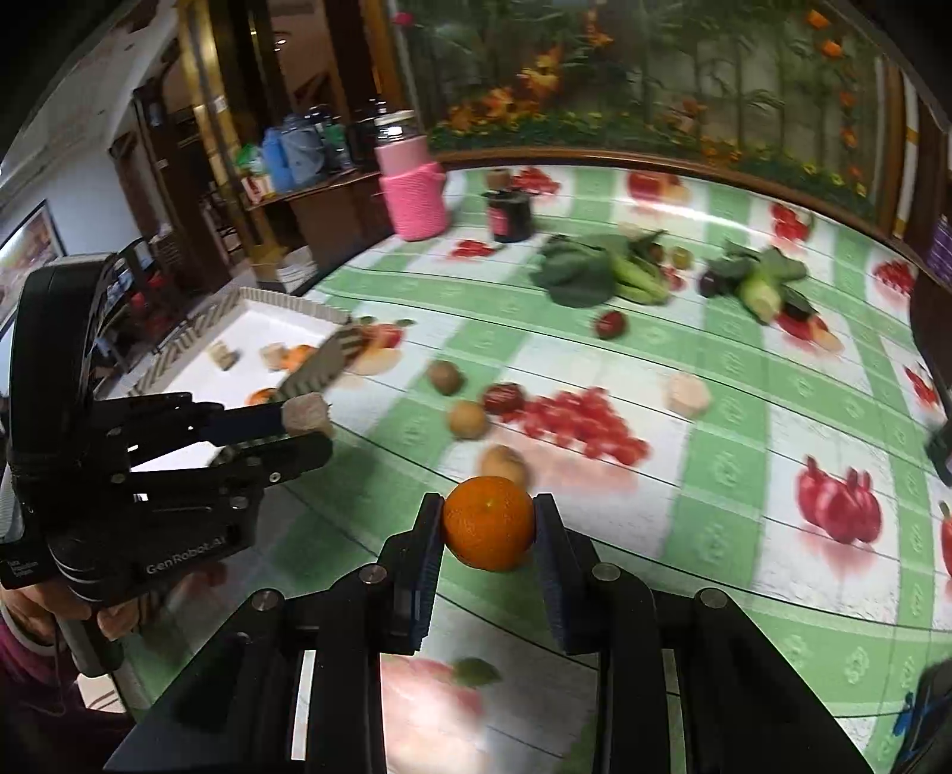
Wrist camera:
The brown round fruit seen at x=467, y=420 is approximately twenty-three millimetres in width.
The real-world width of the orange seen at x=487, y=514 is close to twenty-seven millimetres.
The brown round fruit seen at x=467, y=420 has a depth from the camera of two hundred twelve millimetres.
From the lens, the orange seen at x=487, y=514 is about one hundred three millimetres away.
